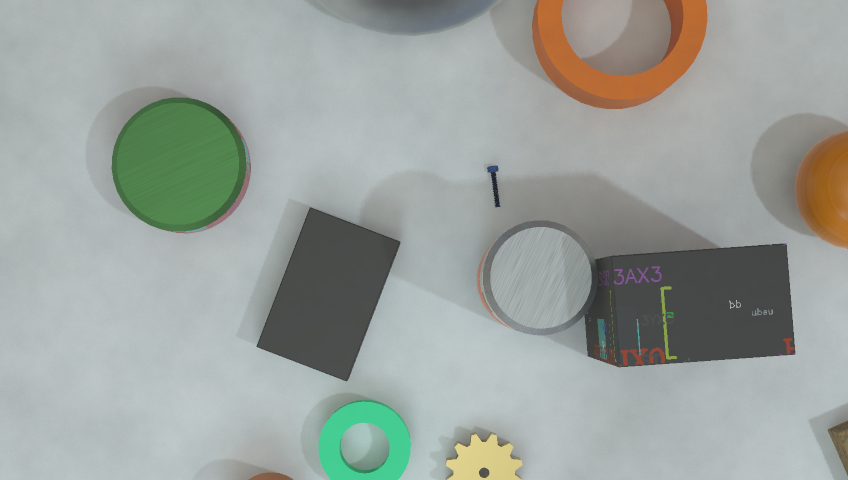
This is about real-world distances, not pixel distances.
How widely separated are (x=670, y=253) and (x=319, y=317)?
24.5 cm

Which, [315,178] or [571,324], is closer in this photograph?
[571,324]

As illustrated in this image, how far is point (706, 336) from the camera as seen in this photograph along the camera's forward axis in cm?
84.2

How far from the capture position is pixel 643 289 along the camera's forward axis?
84.3cm

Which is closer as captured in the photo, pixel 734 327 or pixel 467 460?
pixel 734 327

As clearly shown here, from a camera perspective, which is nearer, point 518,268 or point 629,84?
point 518,268

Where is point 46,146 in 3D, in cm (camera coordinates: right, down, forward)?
(-24.6, -6.1, 100.6)

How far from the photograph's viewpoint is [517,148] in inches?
39.64

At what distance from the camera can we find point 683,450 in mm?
1000

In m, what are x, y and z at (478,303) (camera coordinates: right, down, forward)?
(0.035, 0.041, 1.003)

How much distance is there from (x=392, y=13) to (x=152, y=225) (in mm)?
204

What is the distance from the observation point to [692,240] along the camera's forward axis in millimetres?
1005

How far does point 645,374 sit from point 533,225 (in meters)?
0.172

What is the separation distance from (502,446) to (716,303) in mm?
202

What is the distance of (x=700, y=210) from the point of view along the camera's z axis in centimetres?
100.6

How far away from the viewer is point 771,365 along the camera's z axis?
1.002m

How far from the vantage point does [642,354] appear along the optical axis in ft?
2.761
